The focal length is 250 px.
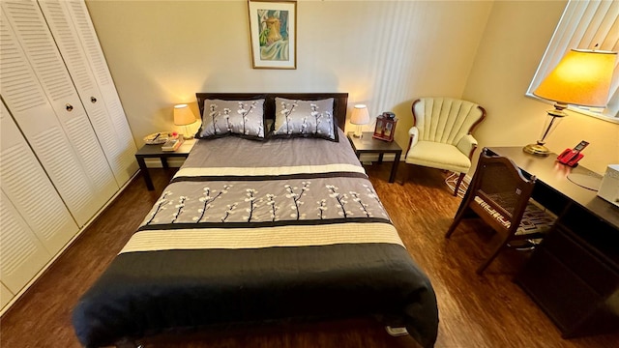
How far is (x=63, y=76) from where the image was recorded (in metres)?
1.89

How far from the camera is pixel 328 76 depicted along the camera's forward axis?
2.63 meters

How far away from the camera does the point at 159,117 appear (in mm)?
2666

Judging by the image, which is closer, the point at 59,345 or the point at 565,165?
the point at 59,345

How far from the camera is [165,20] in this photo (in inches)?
88.4

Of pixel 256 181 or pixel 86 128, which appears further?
pixel 86 128

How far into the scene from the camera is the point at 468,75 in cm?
275

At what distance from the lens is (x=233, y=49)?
2.42m

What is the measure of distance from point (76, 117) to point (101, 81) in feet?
1.50

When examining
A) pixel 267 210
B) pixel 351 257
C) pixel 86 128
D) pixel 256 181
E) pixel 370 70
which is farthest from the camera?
pixel 370 70

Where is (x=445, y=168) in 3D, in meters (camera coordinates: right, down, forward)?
(1.32, -0.05, 2.44)

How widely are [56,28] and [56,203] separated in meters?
1.28

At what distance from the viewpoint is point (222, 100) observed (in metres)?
2.52

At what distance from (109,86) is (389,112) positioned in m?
2.80

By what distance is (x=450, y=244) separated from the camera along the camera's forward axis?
2.01 m

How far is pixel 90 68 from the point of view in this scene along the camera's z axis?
216 centimetres

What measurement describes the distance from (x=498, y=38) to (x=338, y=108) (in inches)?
63.9

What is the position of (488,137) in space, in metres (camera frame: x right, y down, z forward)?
(1.81, -0.37, 2.54)

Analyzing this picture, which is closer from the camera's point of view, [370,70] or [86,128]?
[86,128]

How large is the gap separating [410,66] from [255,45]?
1603mm

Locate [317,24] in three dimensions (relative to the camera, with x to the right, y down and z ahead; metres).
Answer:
(0.08, -1.42, 2.38)

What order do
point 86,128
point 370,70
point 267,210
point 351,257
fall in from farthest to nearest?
point 370,70
point 86,128
point 267,210
point 351,257

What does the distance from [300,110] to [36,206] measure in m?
2.04
